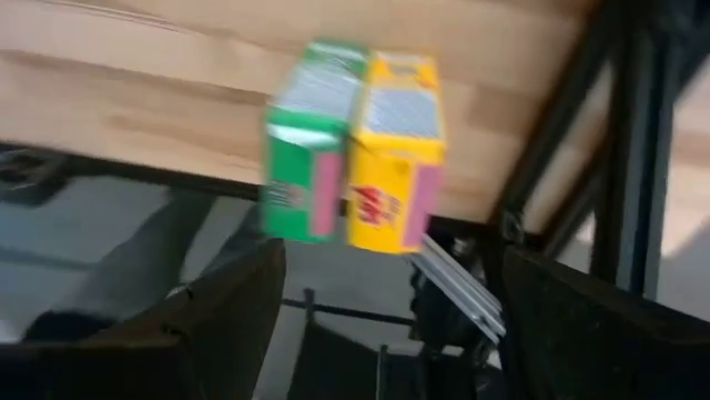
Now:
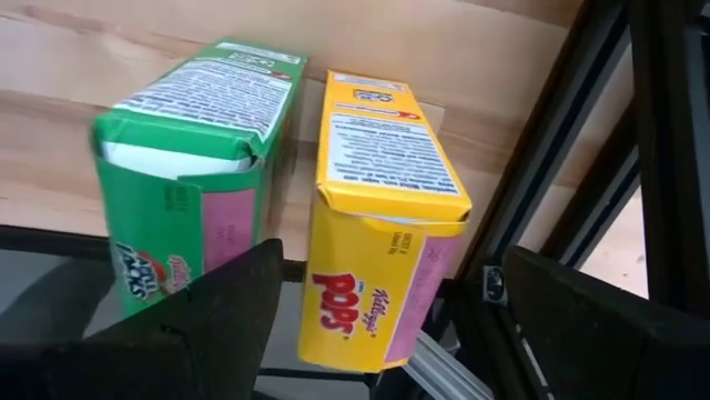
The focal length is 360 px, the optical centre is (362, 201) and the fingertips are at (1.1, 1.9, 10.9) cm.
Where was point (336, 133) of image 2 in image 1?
[372, 103]
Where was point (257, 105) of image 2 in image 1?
[340, 98]
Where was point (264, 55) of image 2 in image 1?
[342, 54]
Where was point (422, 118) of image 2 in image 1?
[435, 86]
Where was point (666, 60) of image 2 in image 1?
[629, 55]
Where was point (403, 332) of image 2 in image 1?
[412, 229]
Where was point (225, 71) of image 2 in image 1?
[324, 76]
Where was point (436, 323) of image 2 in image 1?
[468, 257]
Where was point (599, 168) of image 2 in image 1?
[610, 135]
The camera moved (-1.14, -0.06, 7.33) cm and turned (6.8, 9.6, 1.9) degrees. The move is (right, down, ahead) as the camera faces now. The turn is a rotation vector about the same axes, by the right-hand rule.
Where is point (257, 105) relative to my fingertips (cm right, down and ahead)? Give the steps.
In image 1: (340, 98)
Lens distortion: small
Without the rotation = (340, 98) rotated by (-6.8, -9.6, -1.9) degrees = (277, 143)
Disparity in y = 143 - 105 = 38 px
Pixels from centre = 143 - 201 = -58 px
Depth = (focal length * move down - pixels from centre * move ahead) / disparity = (360 * (-0.06) - (-58) * 7.33) / 38 = (-21.6 - (-425.14)) / 38 = 403.54 / 38 = 10.6 cm
Right of the camera = (x - centre x) * depth / focal length = (257 - 362) * 10.6 / 360 = -3.1 cm
Down from the camera = (y - centre y) * depth / focal length = (105 - 201) * 10.6 / 360 = -2.8 cm
From the fingertips = (right, down, depth) - fingertips = (-3.1, -2.8, 10.6) - (1.1, 1.9, 10.9) = (-4.2, -4.7, -0.3) cm
Between the fingers? no
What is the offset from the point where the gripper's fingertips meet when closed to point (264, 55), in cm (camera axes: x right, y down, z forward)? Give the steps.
In image 1: (342, 54)
Lens distortion: small
Without the rotation = (342, 54) rotated by (-6.8, -9.6, -1.9) degrees = (278, 101)
Disparity in y = 101 - 55 = 46 px
Pixels from centre = 101 - 201 = -100 px
Depth = (focal length * move down - pixels from centre * move ahead) / disparity = (360 * (-0.06) - (-100) * 7.33) / 46 = (-21.6 - (-733)) / 46 = 711.4 / 46 = 15.5 cm
Right of the camera = (x - centre x) * depth / focal length = (264 - 362) * 15.5 / 360 = -4.2 cm
Down from the camera = (y - centre y) * depth / focal length = (55 - 201) * 15.5 / 360 = -6.3 cm
From the fingertips = (right, down, depth) - fingertips = (-4.2, -6.3, 15.5) - (1.1, 1.9, 10.9) = (-5.3, -8.2, 4.6) cm
Between the fingers? no
